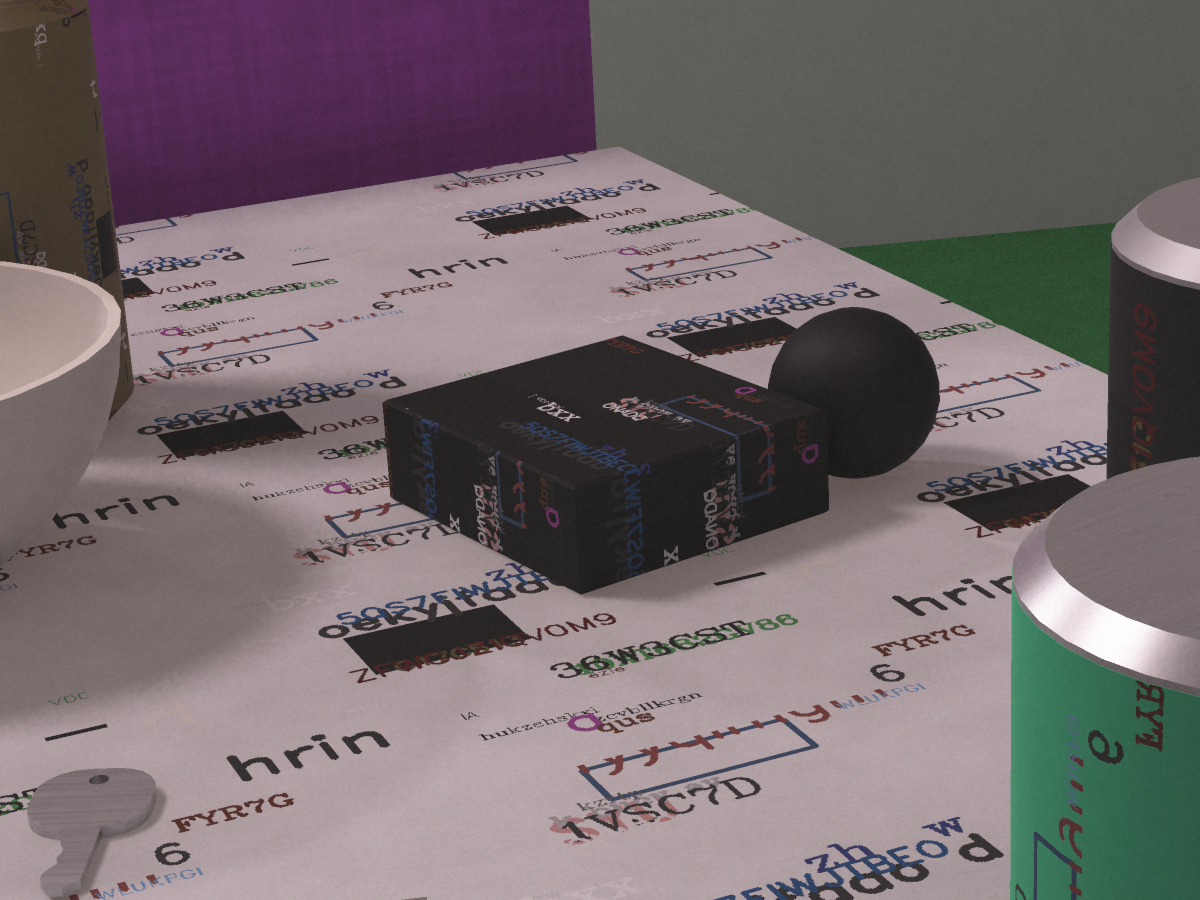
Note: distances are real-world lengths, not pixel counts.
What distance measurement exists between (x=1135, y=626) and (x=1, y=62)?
43.9 centimetres

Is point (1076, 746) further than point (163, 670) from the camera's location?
No

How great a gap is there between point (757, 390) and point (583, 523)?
0.241 ft

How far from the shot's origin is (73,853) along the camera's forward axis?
1.599 feet

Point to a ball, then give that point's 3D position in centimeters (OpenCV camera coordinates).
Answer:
(862, 387), at (6.4, -1.5, 63.0)

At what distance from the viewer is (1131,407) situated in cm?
42.0

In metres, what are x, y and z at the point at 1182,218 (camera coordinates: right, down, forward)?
(0.094, -0.037, 0.419)

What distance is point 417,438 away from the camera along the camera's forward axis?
0.64 m

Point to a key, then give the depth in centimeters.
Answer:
(87,817), 50.0 centimeters

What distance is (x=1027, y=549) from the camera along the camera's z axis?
331 millimetres

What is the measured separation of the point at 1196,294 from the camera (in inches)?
15.76

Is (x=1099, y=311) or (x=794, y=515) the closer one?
(x=794, y=515)

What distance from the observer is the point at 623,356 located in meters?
0.67

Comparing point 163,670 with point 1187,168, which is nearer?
point 163,670

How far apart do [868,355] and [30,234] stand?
8.79 inches

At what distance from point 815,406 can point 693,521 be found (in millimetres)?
48

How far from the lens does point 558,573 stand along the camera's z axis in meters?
0.60

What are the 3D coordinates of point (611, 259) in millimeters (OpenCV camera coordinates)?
(4, -62, 851)

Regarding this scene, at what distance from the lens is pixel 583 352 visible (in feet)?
2.21
